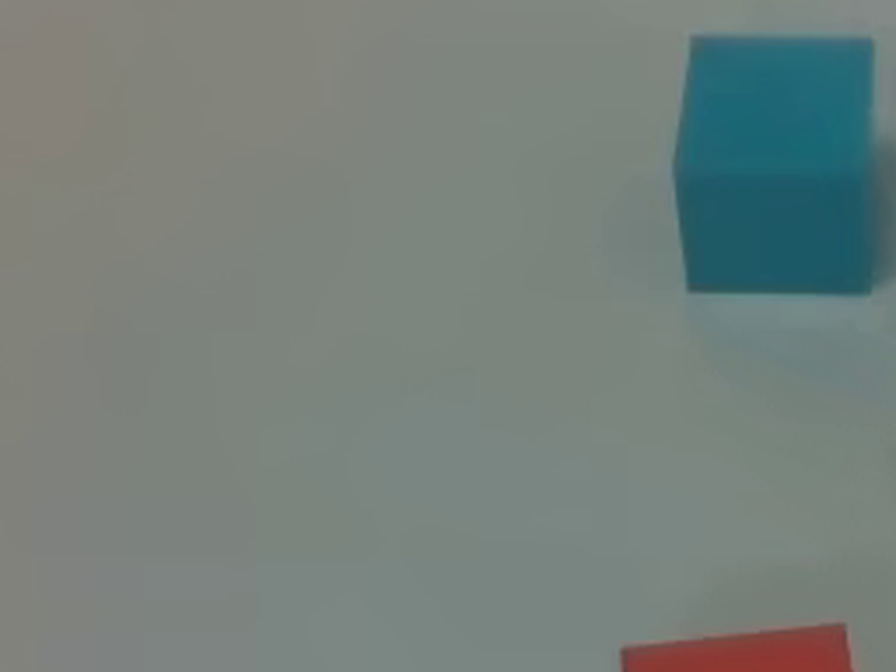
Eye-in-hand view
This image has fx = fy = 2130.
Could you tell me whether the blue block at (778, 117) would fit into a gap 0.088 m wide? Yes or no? yes
